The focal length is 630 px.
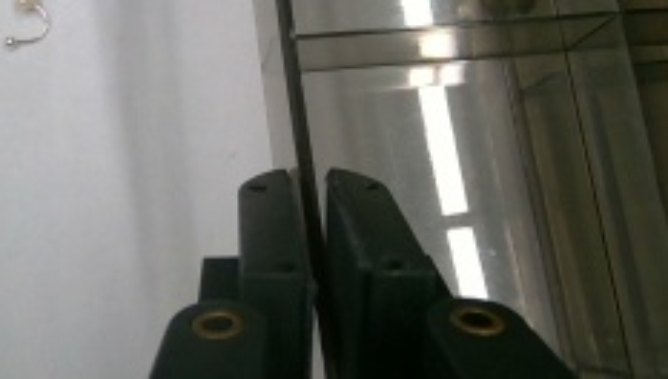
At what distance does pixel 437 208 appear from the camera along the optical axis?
17.5cm

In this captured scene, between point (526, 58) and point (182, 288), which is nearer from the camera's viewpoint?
point (182, 288)

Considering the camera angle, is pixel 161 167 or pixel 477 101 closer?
pixel 161 167

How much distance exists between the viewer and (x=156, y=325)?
156 millimetres

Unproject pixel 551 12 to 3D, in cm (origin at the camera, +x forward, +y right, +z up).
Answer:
(18.8, 6.2, 5.1)

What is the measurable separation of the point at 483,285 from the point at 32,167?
0.405 feet

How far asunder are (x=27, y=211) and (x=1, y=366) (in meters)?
0.039

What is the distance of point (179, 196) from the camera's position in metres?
0.161

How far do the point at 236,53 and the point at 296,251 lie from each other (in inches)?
4.00

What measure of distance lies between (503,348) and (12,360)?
0.129 m

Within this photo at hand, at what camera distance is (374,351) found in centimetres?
7.9

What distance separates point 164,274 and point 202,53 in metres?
0.060

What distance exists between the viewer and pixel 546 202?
0.595ft

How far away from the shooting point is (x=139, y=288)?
0.512 feet

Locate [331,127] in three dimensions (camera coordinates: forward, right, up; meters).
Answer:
(0.173, -0.001, 0.017)

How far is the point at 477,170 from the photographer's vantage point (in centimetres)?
17.9

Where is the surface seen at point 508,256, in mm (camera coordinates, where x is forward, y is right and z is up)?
(177, 47, -18)

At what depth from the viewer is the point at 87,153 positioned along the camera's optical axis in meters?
0.157

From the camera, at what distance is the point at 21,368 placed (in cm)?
14.8

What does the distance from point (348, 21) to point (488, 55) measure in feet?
0.135

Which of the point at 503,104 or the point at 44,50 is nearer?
the point at 44,50
